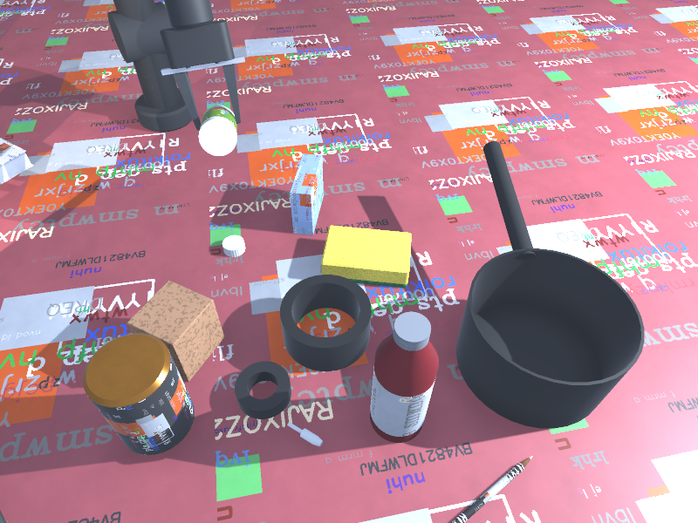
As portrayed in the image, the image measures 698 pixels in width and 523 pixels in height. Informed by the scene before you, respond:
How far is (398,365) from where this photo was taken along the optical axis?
42.6 cm

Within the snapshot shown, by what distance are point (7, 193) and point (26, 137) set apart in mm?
150

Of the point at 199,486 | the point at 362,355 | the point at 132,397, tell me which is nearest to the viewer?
the point at 132,397

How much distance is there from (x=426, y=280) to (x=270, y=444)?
0.926 feet

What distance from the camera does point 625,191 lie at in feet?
2.58

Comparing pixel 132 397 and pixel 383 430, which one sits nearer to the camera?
pixel 132 397

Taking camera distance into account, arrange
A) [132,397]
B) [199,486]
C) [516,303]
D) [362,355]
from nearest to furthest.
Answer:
[132,397] < [199,486] < [362,355] < [516,303]

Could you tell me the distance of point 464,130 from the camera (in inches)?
35.26

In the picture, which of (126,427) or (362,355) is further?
(362,355)

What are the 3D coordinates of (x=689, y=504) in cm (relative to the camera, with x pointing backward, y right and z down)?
(-47.8, 32.0, 22.8)

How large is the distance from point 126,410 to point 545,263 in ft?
1.49

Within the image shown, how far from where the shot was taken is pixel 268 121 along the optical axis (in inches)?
35.73

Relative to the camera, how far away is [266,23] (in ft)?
3.88

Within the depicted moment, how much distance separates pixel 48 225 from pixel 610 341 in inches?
29.29

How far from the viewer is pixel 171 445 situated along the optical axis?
501 mm

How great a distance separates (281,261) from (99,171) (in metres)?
0.36

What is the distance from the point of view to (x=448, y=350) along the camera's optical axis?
1.932 ft

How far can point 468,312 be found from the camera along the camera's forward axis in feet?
1.70

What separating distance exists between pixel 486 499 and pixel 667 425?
8.59 inches

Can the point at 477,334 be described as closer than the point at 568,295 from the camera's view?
Yes

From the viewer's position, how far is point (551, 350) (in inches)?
23.05

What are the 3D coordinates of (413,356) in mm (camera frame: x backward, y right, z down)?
(-419, 53, 79)

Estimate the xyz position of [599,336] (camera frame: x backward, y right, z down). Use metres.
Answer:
(-0.576, 0.284, 0.085)
